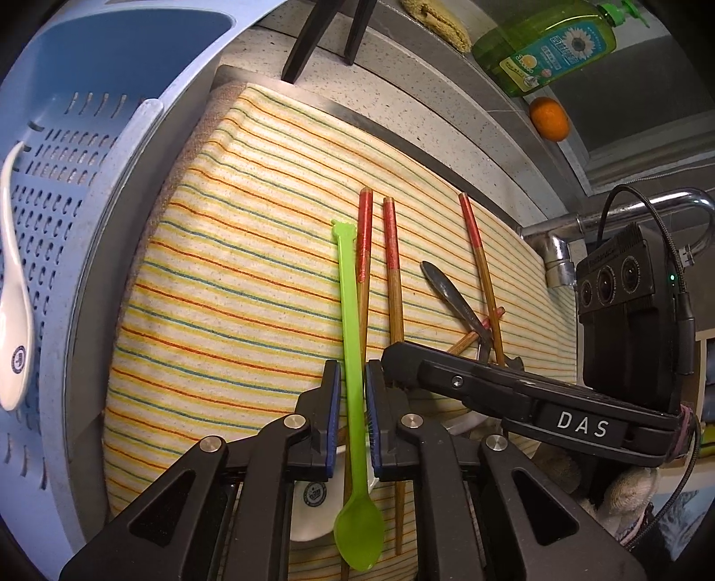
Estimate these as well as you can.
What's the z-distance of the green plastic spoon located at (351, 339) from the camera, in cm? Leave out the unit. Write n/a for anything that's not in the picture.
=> 12.3
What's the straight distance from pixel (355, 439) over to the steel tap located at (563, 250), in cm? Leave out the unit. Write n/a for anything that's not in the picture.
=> 32.8
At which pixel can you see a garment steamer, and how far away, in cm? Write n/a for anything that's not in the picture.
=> n/a
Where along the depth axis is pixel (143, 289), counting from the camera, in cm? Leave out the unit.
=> 8.6
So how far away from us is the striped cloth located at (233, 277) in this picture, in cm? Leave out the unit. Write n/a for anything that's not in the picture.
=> 10.9
